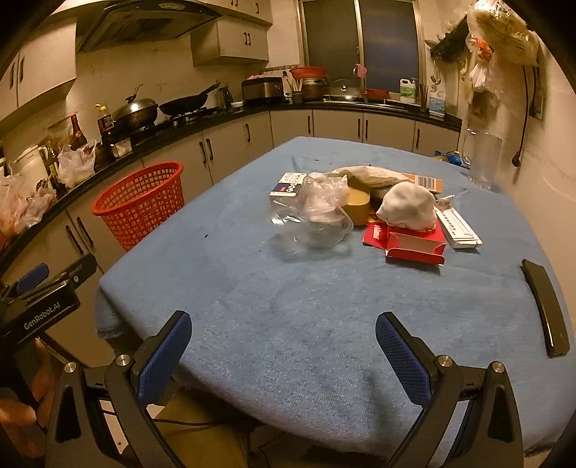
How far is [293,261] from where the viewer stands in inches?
9.31

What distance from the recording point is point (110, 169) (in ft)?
1.983

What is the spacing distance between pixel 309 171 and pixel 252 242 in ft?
0.796

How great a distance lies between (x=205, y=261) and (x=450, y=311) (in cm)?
27.1

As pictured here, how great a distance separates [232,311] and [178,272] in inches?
3.55

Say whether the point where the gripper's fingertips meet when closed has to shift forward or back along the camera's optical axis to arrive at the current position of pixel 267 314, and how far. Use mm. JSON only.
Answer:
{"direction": "forward", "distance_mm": 57}

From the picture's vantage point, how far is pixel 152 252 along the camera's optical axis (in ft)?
0.866

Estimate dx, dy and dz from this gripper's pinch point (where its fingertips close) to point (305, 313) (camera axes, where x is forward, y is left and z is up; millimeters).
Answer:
(56, -17, -20)

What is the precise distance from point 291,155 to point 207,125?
0.795m

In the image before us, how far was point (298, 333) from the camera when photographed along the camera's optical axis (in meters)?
0.170

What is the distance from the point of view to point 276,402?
125 millimetres

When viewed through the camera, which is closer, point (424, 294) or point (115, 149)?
point (424, 294)

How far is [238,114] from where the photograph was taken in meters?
1.204

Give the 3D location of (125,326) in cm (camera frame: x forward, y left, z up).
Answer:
(25.2, 23.7, -11.6)

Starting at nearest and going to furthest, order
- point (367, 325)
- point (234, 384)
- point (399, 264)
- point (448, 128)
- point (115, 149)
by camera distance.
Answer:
point (234, 384), point (367, 325), point (399, 264), point (115, 149), point (448, 128)

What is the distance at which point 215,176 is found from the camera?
1.204m

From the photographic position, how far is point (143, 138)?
88.7cm

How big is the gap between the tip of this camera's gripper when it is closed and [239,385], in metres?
0.072

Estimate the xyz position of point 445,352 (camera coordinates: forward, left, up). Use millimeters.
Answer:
(135, -138, -89)

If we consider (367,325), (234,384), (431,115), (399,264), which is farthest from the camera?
(431,115)

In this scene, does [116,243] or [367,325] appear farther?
[116,243]

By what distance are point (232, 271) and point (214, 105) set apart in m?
1.951

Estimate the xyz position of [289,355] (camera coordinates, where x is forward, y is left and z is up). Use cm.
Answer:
(15.5, -0.4, -8.1)

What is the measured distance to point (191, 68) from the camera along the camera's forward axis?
3.953ft

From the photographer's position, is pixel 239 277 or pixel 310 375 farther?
pixel 239 277

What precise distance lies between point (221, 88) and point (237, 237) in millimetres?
1901

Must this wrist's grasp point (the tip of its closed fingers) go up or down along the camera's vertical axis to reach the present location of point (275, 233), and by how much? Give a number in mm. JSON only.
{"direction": "up", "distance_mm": 55}
